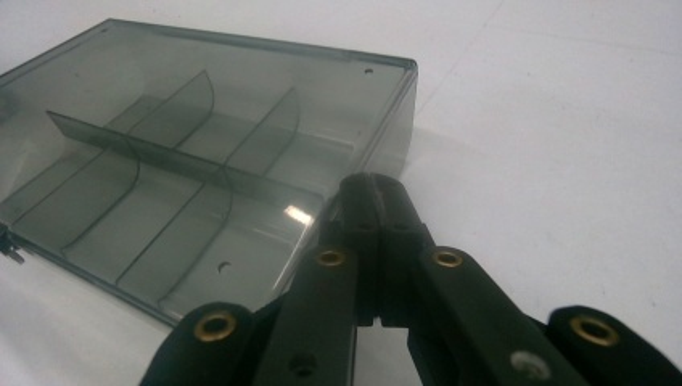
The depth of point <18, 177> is 19.1 centimeters.
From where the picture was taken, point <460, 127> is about 18.4 centimeters away.
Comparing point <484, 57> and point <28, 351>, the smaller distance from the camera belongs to point <28, 351>.
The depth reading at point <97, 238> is 15.7 centimeters.
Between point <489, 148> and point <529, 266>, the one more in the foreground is point <529, 266>.
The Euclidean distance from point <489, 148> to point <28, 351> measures 20.8 centimeters.
